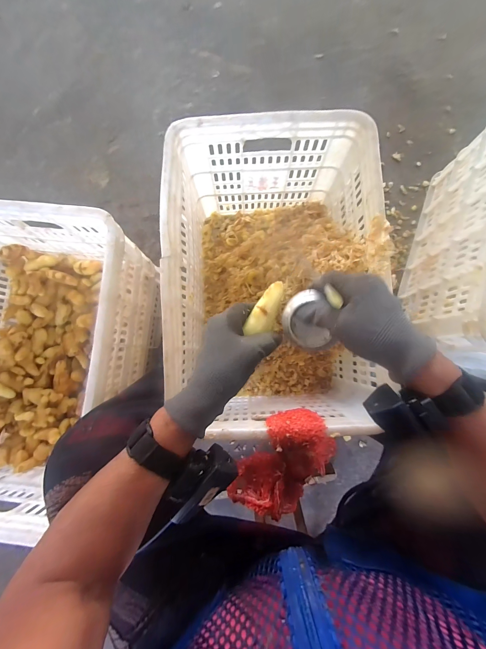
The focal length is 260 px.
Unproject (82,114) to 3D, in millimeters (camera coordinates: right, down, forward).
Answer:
(-485, -628, 791)

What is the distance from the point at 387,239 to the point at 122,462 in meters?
0.455

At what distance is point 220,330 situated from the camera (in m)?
0.251

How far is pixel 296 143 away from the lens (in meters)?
0.495

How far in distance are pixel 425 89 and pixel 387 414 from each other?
105.5 centimetres

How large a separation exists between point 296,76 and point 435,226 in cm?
58.7

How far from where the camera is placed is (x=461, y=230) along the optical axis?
1.750ft

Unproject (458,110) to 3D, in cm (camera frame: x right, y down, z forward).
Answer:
(61.0, -60.4, 74.8)

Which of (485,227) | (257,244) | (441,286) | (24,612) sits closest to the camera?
(24,612)

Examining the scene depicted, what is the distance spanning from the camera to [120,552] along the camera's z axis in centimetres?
21.8

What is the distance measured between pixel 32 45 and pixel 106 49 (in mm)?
238

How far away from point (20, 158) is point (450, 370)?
1114 mm

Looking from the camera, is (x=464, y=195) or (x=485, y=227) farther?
(x=464, y=195)

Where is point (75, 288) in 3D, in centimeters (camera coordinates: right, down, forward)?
(-42.0, -8.8, 65.1)

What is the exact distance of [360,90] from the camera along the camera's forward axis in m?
0.740

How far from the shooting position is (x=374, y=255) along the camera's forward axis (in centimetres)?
42.2

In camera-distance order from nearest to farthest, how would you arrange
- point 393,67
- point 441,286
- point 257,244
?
point 441,286
point 257,244
point 393,67

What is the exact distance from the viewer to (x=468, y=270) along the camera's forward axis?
461 mm

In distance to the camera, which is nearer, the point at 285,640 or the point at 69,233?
the point at 285,640

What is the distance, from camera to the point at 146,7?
0.808 meters

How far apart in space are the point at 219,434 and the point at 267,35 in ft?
3.637

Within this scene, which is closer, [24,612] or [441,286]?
[24,612]

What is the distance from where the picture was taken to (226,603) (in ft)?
0.749
